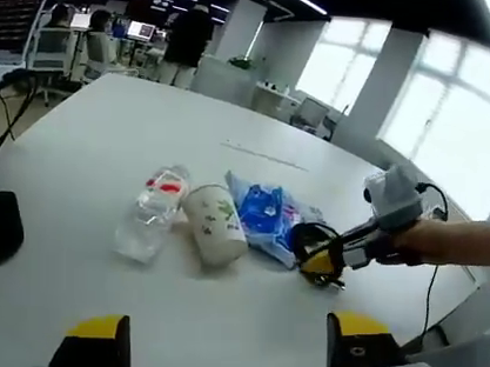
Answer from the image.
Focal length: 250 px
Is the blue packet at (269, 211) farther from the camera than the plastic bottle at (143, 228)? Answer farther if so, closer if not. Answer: farther
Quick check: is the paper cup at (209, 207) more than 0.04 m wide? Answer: Yep.
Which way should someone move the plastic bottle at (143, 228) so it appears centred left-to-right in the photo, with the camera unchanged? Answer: right
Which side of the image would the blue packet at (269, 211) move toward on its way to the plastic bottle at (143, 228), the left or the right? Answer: left
